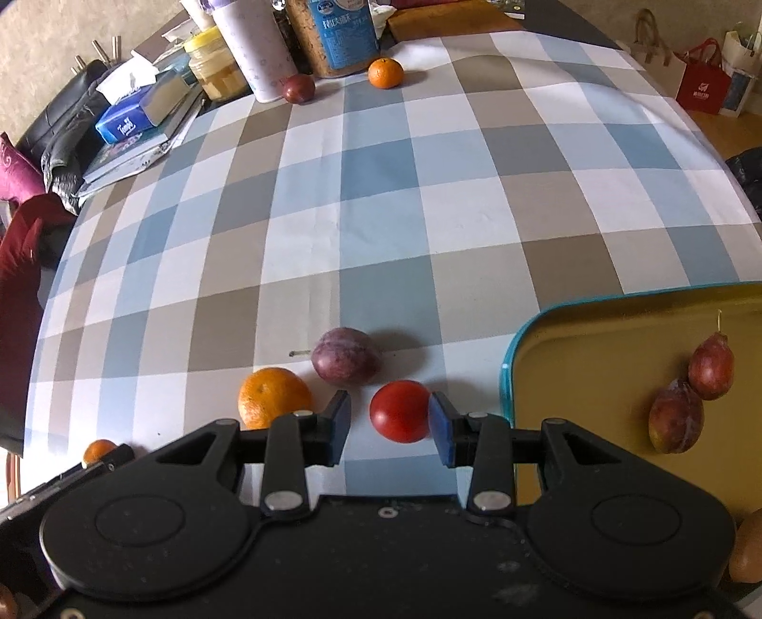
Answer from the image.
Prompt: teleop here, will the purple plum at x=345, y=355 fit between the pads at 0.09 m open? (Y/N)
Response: Y.

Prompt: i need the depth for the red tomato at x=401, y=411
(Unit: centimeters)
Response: ~17.4 cm.

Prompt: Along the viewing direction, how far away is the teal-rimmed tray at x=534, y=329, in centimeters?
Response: ~18.1 cm.

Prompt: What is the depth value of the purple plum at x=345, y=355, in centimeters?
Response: ~19.0 cm.

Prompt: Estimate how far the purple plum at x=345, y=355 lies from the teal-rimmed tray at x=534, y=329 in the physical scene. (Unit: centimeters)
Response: ~10.3 cm.

